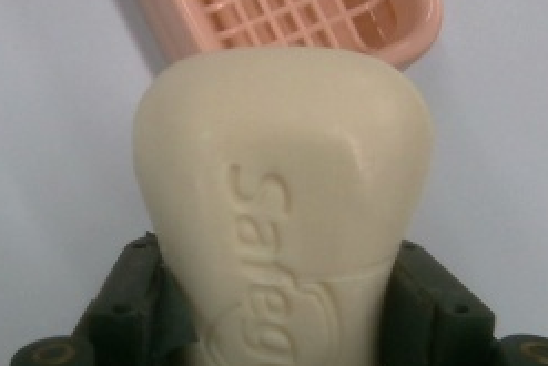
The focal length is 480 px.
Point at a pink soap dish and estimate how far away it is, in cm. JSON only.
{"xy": [369, 12], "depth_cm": 17.6}
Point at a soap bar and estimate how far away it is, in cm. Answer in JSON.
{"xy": [282, 131], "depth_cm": 7.4}
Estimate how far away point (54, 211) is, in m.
0.164
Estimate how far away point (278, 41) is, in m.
0.169
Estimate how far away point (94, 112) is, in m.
0.168
